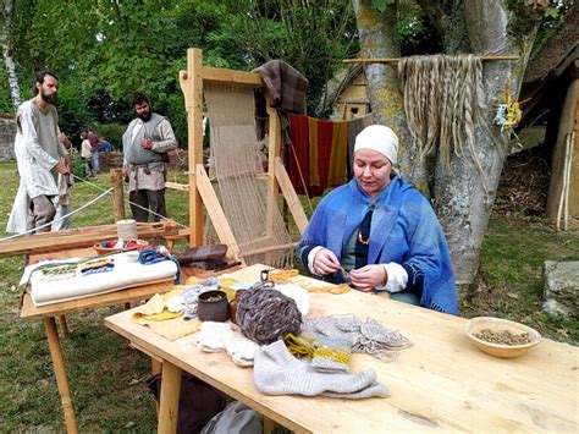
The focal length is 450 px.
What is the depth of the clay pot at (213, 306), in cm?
144.8
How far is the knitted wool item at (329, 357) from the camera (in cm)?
119.1
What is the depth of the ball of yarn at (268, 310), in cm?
128.8
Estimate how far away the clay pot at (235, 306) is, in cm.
144.8
